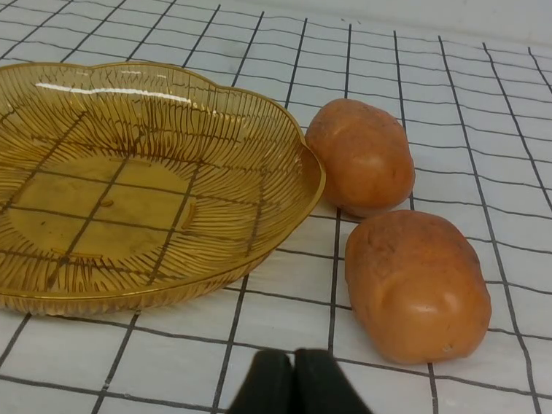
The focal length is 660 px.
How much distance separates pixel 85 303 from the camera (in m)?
0.30

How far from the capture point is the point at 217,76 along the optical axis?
585 millimetres

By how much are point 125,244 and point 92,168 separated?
0.274 feet

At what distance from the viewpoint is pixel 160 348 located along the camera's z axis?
31.3 cm

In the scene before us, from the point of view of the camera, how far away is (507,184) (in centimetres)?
47.8

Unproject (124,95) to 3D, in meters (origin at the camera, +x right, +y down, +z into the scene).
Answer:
(-0.109, -0.080, 0.479)

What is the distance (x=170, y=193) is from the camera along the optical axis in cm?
42.1

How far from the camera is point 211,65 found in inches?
23.90

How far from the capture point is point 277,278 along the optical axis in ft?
1.20

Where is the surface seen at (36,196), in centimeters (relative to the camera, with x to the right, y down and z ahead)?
(-14.6, -0.6, 40.2)

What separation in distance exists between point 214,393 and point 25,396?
3.17 inches

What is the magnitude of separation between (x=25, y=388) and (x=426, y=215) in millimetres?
208

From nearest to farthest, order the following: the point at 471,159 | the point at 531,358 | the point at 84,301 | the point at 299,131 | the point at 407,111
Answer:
the point at 84,301, the point at 531,358, the point at 299,131, the point at 471,159, the point at 407,111

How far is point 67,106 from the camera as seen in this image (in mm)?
471

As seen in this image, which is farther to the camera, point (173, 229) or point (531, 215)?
point (531, 215)

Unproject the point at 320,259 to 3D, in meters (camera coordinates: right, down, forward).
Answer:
(0.026, 0.031, 0.383)

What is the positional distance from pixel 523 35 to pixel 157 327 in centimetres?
58.7

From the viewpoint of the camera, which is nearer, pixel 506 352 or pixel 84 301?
pixel 84 301

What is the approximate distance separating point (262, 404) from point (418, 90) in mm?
546

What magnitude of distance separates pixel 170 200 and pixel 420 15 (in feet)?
1.49

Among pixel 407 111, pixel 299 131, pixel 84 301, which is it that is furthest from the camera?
pixel 407 111

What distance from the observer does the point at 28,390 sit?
0.937 feet

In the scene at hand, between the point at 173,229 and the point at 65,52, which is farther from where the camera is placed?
the point at 65,52
